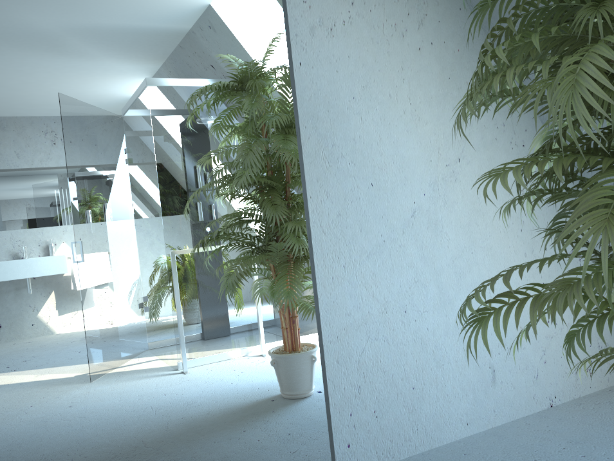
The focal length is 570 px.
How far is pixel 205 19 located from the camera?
195 cm

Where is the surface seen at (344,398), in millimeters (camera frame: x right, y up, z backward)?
(140, -626, -2128)

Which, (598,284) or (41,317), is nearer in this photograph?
(598,284)

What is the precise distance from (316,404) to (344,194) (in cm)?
79

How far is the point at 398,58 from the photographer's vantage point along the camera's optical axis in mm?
2302

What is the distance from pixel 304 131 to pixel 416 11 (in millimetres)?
754

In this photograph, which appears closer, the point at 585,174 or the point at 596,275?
the point at 596,275

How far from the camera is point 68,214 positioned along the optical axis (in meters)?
1.73

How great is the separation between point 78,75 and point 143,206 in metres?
0.45

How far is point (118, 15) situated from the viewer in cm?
182

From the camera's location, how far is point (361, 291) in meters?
2.18

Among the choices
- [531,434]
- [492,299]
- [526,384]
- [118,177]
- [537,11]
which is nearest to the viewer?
[492,299]

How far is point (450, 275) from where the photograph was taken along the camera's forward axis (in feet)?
7.82

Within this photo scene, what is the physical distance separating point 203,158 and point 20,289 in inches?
27.2

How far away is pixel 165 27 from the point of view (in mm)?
1884

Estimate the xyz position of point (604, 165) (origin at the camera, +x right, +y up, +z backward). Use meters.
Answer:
(0.60, 0.13, -1.17)

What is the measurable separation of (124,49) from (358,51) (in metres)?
0.88

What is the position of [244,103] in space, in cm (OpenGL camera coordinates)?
(-22, 45, -200)

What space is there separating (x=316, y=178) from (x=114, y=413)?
1.05m

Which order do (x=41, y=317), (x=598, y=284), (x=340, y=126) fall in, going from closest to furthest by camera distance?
(x=598, y=284), (x=41, y=317), (x=340, y=126)

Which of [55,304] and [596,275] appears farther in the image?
[55,304]

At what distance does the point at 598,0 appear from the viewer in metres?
1.50

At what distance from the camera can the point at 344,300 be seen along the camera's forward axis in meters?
2.14
